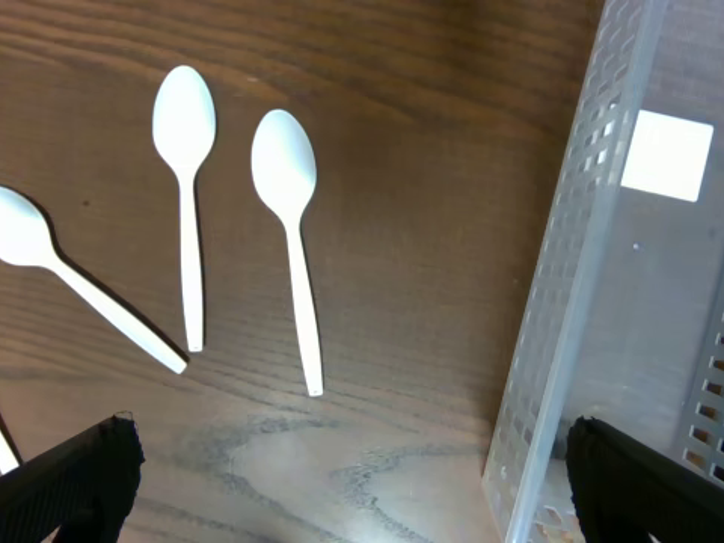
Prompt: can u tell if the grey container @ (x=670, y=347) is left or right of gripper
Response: right

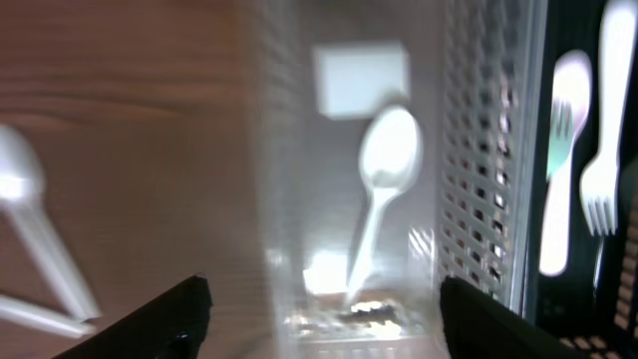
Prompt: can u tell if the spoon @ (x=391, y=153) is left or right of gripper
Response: right

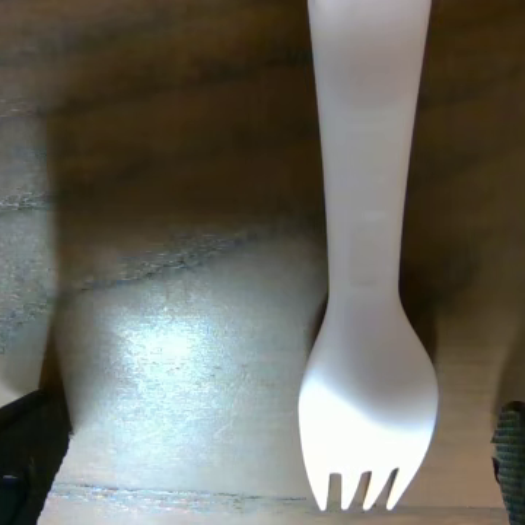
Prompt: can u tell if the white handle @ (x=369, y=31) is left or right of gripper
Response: right

